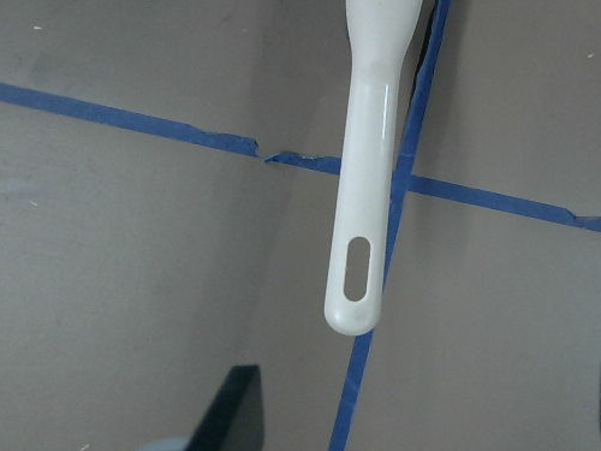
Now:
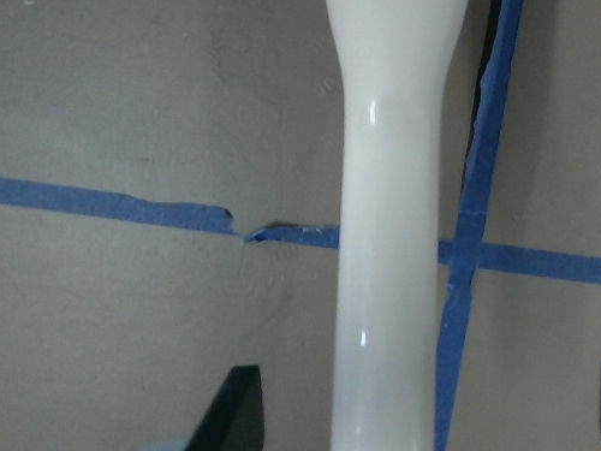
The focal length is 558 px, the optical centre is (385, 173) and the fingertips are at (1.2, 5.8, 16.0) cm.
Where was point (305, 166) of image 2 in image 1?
[308, 117]
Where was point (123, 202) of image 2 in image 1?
[187, 130]
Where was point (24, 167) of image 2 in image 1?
[124, 101]
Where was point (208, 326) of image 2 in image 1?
[231, 219]
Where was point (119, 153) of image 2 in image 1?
[189, 98]
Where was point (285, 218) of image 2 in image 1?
[291, 148]
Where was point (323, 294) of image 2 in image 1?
[310, 200]
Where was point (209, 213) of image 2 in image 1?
[243, 141]
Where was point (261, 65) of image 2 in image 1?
[288, 53]
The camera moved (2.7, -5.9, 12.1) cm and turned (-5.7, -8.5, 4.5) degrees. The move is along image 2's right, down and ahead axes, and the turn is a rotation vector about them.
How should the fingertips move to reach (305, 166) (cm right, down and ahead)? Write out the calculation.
Same point in image 1: (308, 117)
Lens distortion: small
With the camera's turn undone = (308, 117) rotated by (5.7, 8.5, -4.5) degrees = (384, 64)
Shift in y = 64 - 166 = -102 px
Pixels from centre = 64 - 173 = -109 px
Depth = (focal length * move down - pixels from centre * move ahead) / shift = (558 * (-5.9) - (-109) * 12.1) / (-102) = (-3292.2 - (-1318.9)) / (-102) = -1973.3 / (-102) = 19.3 cm
Right of the camera = (x - centre x) * depth / focal length = (305 - 385) * 19.3 / 558 = -2.8 cm
Down from the camera = (y - centre y) * depth / focal length = (166 - 173) * 19.3 / 558 = -0.2 cm
Offset = (right, down, depth) - fingertips = (-2.8, -0.2, 19.3) - (1.2, 5.8, 16.0) = (-4.0, -6.0, 3.3) cm
If I closed now, would that point be between the fingertips? no
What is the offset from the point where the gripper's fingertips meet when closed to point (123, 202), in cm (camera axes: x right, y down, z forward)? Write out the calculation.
Same point in image 1: (187, 130)
Lens distortion: small
With the camera's turn undone = (187, 130) rotated by (5.7, 8.5, -4.5) degrees = (270, 89)
Shift in x = 270 - 123 = 147 px
Pixels from centre = 270 - 385 = -115 px
Depth = (focal length * move right - pixels from centre * move ahead) / shift = (558 * 2.7 - (-115) * 12.1) / 147 = (1506.6 - (-1391.5)) / 147 = 2898.1 / 147 = 19.7 cm
Right of the camera = (x - centre x) * depth / focal length = (123 - 385) * 19.7 / 558 = -9.2 cm
Down from the camera = (y - centre y) * depth / focal length = (202 - 173) * 19.7 / 558 = 1.0 cm
Offset = (right, down, depth) - fingertips = (-9.2, 1.0, 19.7) - (1.2, 5.8, 16.0) = (-10.4, -4.8, 3.7) cm
If I closed now, would that point be between the fingertips? no
